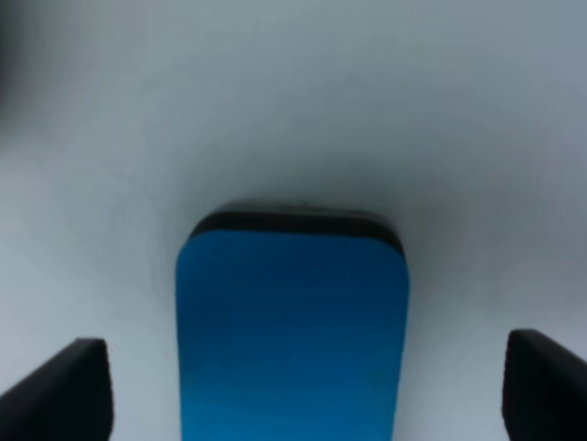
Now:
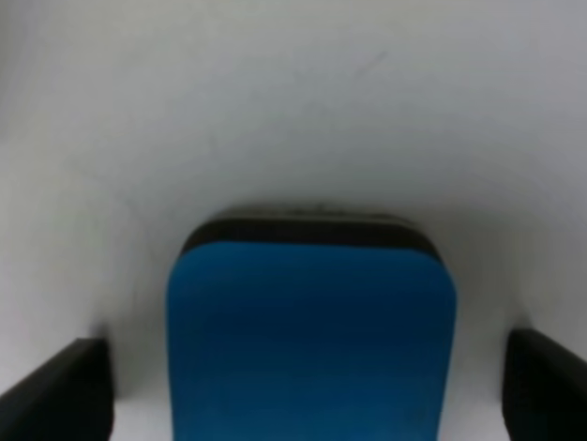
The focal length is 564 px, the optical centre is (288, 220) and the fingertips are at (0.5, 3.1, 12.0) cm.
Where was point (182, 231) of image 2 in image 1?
[190, 221]
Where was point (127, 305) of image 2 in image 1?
[147, 280]
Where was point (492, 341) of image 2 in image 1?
[444, 313]
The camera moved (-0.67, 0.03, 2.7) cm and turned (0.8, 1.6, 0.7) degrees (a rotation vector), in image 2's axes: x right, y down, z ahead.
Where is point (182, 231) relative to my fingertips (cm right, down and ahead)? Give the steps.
Match in image 1: (190, 221)
Lens distortion: small
Corrected for the turn = (190, 221) rotated by (-0.8, -1.6, -0.7) degrees = (174, 230)
Disparity in x = 174 - 182 = -8 px, too small to triangulate
Depth by eye ≈ 11.4 cm
Right of the camera = (x - centre x) · depth / focal length = (182 - 288) · 11.4 / 564 = -2.1 cm
Down from the camera = (y - centre y) · depth / focal length = (231 - 220) · 11.4 / 564 = 0.2 cm
From the fingertips = (right, down, depth) - fingertips = (-2.1, 0.2, 11.4) - (0.5, 3.1, 12.0) = (-2.6, -2.9, -0.6) cm
Would the fingertips close on that exact spot? no
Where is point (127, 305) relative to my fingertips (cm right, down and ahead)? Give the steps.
Match in image 1: (147, 280)
Lens distortion: small
Corrected for the turn = (147, 280) rotated by (-0.8, -1.6, -0.7) degrees = (131, 290)
Disparity in y = 290 - 305 = -15 px
Pixels from centre = 290 - 220 = 70 px
Depth = (focal length · move down - pixels from centre · move ahead) / disparity = (564 · 0.03 - 70 · 2.7) / (-15) = (16.92 - 189) / (-15) = -172.08 / (-15) = 11.5 cm
Right of the camera = (x - centre x) · depth / focal length = (127 - 288) · 11.5 / 564 = -3.3 cm
Down from the camera = (y - centre y) · depth / focal length = (305 - 220) · 11.5 / 564 = 1.7 cm
From the fingertips = (right, down, depth) - fingertips = (-3.3, 1.7, 11.5) - (0.5, 3.1, 12.0) = (-3.8, -1.4, -0.5) cm
Would the fingertips close on that exact spot? maybe
